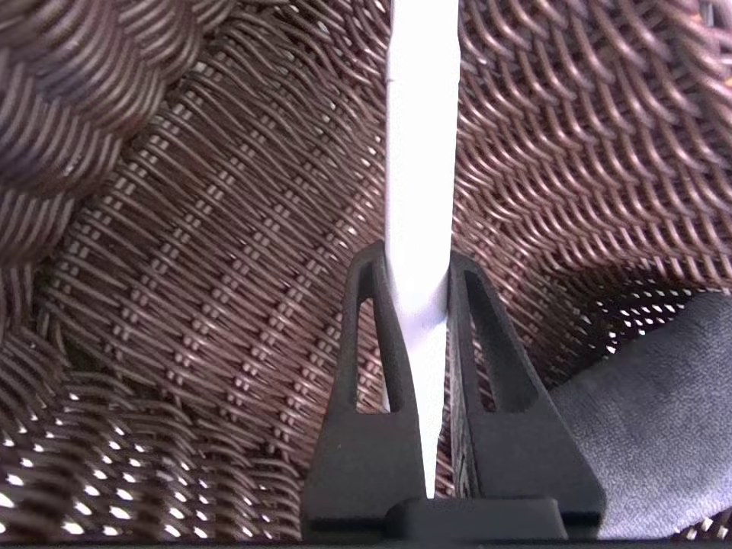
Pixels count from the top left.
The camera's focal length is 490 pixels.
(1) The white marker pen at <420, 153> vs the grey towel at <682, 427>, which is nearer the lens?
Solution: The closer one is the white marker pen.
